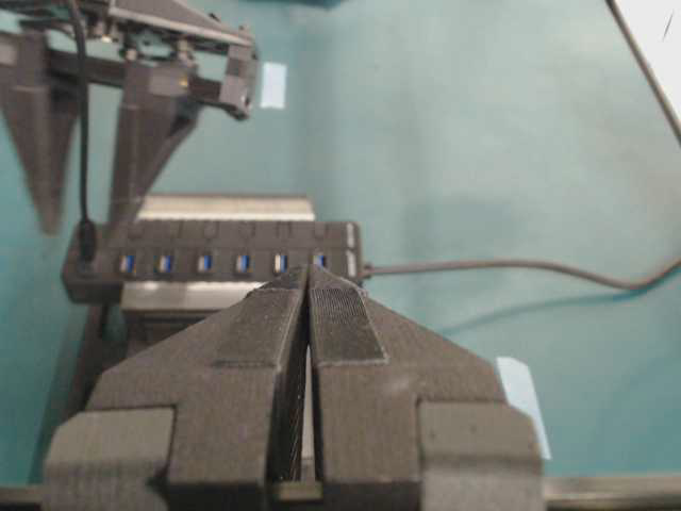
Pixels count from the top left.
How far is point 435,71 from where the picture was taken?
572 mm
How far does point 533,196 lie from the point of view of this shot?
484 mm
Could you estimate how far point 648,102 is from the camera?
561 mm
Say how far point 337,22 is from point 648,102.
276 mm
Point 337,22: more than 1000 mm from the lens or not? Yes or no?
no
